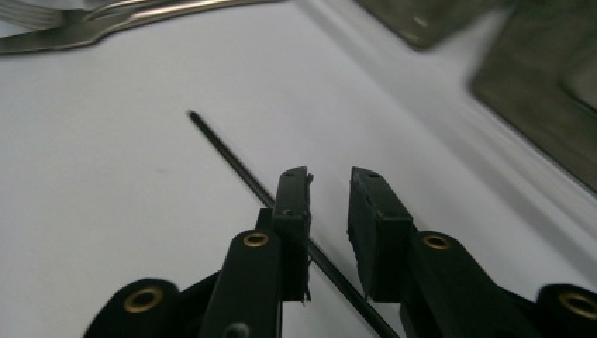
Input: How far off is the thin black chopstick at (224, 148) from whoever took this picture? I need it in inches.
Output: 6.2 in
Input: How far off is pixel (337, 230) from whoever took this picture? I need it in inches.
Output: 5.2 in
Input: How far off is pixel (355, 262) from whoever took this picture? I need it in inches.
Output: 4.9 in
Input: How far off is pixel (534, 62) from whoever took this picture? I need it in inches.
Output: 4.6 in
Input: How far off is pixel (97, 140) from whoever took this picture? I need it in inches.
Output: 6.7 in
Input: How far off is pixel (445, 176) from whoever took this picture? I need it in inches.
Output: 5.4 in
